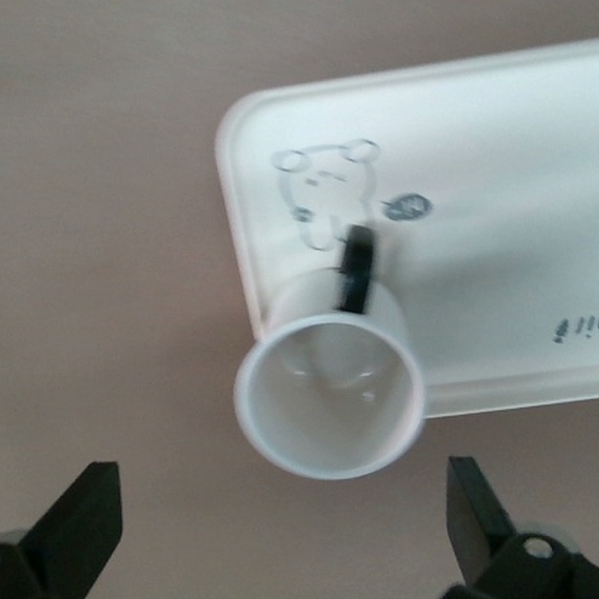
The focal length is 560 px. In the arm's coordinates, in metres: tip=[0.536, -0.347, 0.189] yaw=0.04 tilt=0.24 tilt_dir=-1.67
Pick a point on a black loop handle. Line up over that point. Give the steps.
Black loop handle: pixel (360, 240)
Spot straight below the gripper: (307, 316)
Gap right in the picture ≈ 0.028 m
Gap up in the picture ≈ 0.018 m
Picture right, in the arm's axes = (cos(yaw), sin(yaw)) = (cos(0.04), sin(0.04)) = (0.999, 0.040)
Picture up, in the arm's axes = (-sin(yaw), cos(yaw)) = (-0.040, 0.999)
Move = gap right × picture right + gap up × picture up = 0.028 × (0.999, 0.040) + 0.018 × (-0.040, 0.999) = (0.027, 0.019) m
Goal = tip + move = (0.536, -0.347) + (0.027, 0.019) = (0.563, -0.328) m
Length of the move = √(0.027² + 0.019²) = 0.033 m
Lined up before moving (within 0.02 m)? 0.033 ≥ 0.02, so no
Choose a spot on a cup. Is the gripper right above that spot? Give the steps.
Cup: pixel (328, 385)
Spot straight below the gripper: (307, 316)
Gap right in the picture ≈ 0.007 m
Gap up in the picture ≈ -0.085 m
Picture right, in the arm's axes = (cos(yaw), sin(yaw)) = (cos(0.04), sin(0.04)) = (0.999, 0.040)
Picture up, in the arm's axes = (-sin(yaw), cos(yaw)) = (-0.040, 0.999)
Move = gap right × picture right + gap up × picture up = 0.007 × (0.999, 0.040) + (-0.085) × (-0.040, 0.999) = (0.010, -0.085) m
Goal = tip + move = (0.536, -0.347) + (0.010, -0.085) = (0.546, -0.432) m
Length of the move = √(0.010² + (-0.085)²) = 0.086 m
Lined up (within 0.02 m)? 0.086 ≥ 0.02, so no
